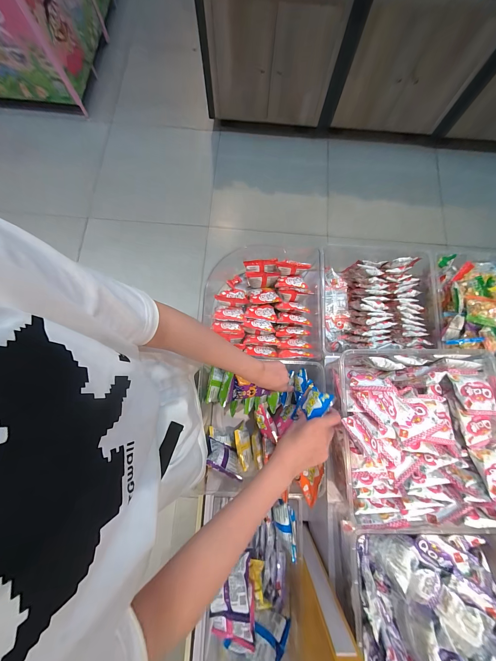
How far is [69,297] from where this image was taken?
0.722 ft

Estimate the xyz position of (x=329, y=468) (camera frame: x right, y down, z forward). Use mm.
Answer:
(185, 315, 545)

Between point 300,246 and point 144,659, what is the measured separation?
1.84 metres

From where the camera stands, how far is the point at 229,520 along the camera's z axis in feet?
1.09

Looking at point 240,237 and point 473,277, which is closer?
point 473,277

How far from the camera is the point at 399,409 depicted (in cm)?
43.5

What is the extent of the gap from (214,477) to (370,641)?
1.333 ft

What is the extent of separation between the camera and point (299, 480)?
0.54 m

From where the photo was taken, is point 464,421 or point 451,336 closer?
point 464,421

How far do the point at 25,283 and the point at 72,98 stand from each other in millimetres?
2722

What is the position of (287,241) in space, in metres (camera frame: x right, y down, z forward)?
(0.285, -0.647, 1.732)

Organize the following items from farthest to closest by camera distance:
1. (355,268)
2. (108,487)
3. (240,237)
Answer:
(240,237) > (355,268) > (108,487)

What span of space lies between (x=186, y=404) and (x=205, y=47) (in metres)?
2.25

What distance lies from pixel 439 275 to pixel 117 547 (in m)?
0.85

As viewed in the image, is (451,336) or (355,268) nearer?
(451,336)

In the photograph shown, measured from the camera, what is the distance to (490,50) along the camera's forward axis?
1.30m

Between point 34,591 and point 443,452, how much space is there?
0.58 metres

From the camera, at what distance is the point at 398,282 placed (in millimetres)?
685

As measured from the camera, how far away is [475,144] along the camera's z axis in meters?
1.81

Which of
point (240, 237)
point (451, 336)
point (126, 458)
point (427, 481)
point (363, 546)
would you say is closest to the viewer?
point (126, 458)

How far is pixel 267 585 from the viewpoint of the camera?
561mm

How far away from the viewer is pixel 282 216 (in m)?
1.83

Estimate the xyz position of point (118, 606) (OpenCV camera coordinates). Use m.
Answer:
(-0.121, 0.258, 0.224)
